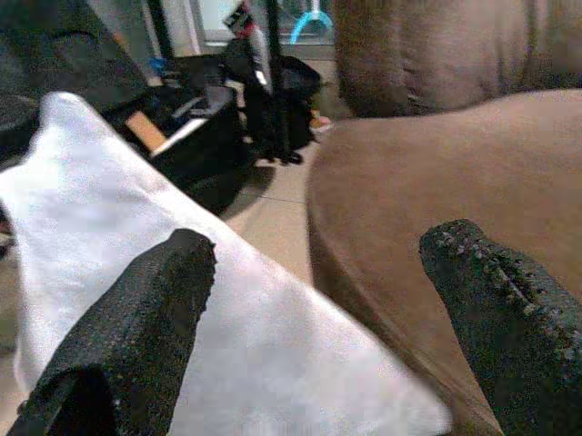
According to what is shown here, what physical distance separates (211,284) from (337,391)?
141 mm

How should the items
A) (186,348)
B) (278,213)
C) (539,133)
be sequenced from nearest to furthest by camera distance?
1. (186,348)
2. (539,133)
3. (278,213)

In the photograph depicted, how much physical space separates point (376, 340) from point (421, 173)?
14.4cm

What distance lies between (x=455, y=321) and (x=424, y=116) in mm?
372

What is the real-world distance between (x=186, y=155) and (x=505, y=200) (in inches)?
27.01

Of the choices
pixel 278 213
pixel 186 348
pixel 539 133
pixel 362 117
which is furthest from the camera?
pixel 278 213

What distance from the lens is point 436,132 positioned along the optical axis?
1.207ft

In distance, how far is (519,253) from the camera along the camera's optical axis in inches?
2.94

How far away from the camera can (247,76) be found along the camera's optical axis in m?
1.029

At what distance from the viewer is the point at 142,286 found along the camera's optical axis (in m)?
0.070

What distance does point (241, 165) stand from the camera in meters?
0.937

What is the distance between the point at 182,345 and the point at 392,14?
1.298ft

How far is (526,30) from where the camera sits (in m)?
0.438

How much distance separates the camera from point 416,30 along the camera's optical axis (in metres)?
0.380

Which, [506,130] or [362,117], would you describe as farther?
[362,117]

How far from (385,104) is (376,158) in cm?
11.1

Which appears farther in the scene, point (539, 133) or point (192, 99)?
point (192, 99)

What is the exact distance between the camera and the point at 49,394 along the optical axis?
0.182 ft

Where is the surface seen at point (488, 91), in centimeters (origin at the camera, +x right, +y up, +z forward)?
(25.4, 15.7, 46.3)

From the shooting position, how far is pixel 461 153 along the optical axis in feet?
1.068

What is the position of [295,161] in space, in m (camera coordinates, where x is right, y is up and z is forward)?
(0.026, 0.166, 1.126)

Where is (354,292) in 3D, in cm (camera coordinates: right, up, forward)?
(5.1, -5.8, 28.1)

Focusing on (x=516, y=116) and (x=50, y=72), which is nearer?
(x=516, y=116)
